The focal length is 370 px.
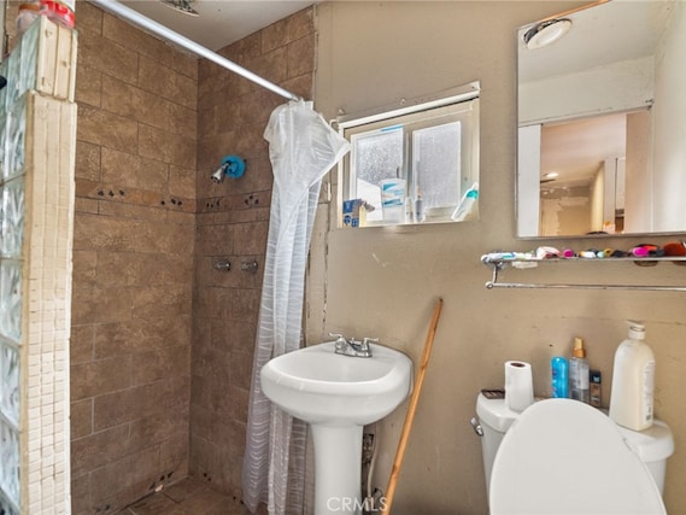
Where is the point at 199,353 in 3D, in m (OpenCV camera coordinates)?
(-0.83, 0.55, 2.09)

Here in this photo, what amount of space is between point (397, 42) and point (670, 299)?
4.36 ft

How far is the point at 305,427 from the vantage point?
5.36ft

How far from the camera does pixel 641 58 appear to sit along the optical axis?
1.17m

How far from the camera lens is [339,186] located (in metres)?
1.70

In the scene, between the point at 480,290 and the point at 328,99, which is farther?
the point at 328,99

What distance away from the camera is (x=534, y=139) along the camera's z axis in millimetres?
1290

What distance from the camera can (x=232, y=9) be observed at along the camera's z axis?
1.77 m

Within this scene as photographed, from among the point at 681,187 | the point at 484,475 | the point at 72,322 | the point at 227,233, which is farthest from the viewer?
the point at 227,233

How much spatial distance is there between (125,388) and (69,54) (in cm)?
157

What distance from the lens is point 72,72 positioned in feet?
2.74

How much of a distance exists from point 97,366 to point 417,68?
1.96 metres

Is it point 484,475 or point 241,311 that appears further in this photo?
point 241,311

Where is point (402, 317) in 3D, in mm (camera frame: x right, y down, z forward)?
(236, 244, 1510)

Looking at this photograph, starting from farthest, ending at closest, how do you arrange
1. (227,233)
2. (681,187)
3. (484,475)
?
(227,233) → (484,475) → (681,187)

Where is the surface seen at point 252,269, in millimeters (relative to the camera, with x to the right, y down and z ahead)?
(-464, 62, 1871)

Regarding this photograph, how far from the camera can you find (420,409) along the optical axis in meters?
1.46

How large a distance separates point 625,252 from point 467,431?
788mm

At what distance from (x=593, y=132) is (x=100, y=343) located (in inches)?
86.1

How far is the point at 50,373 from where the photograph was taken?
0.81 meters

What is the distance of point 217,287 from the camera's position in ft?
6.66

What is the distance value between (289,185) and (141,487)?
1.73 m
